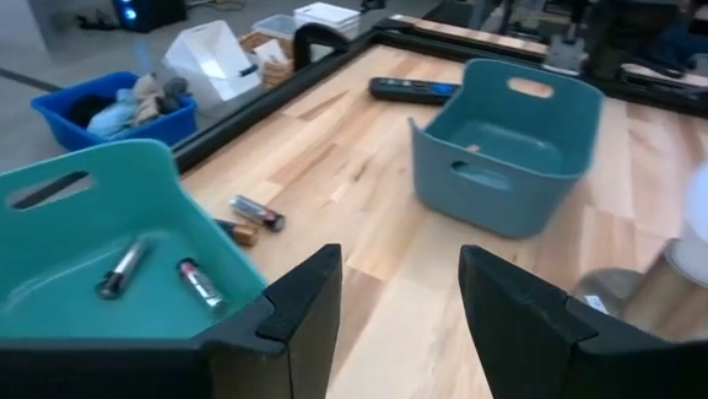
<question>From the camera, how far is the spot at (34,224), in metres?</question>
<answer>It's roughly 0.265 metres from the lens.</answer>
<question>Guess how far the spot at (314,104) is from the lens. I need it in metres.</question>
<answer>The camera is 0.507 metres from the spot at (314,104).</answer>
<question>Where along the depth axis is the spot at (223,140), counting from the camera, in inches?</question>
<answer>16.8 inches.</answer>
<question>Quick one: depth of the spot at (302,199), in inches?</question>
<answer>14.4 inches.</answer>
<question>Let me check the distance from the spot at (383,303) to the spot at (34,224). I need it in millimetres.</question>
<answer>About 238 millimetres.</answer>
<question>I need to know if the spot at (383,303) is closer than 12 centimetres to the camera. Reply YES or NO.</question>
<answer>NO.</answer>
